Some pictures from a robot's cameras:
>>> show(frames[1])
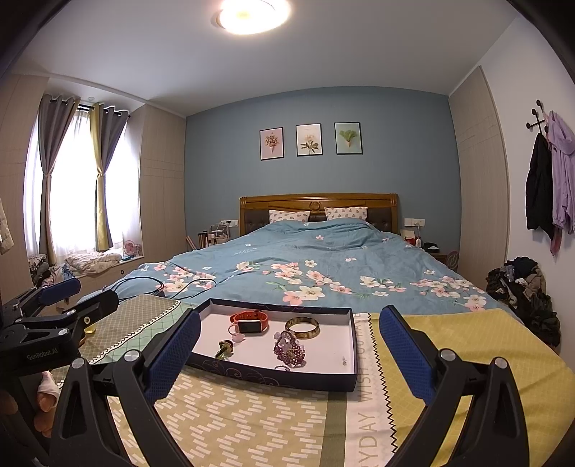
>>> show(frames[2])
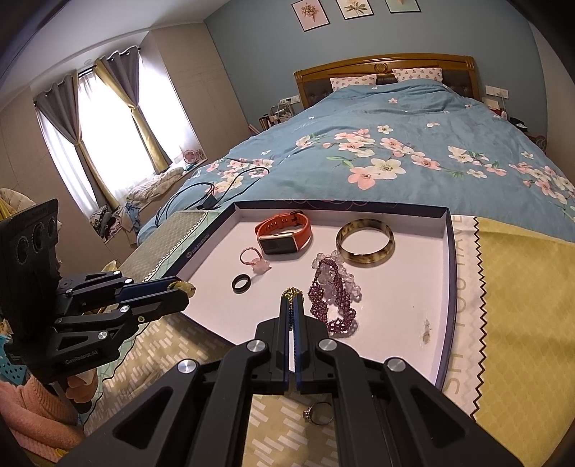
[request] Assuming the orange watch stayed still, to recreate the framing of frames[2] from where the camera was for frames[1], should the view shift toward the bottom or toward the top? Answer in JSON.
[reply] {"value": "toward the bottom"}
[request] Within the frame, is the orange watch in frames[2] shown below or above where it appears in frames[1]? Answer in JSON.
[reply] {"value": "above"}
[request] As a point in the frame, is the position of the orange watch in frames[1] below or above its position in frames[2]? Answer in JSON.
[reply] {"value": "below"}
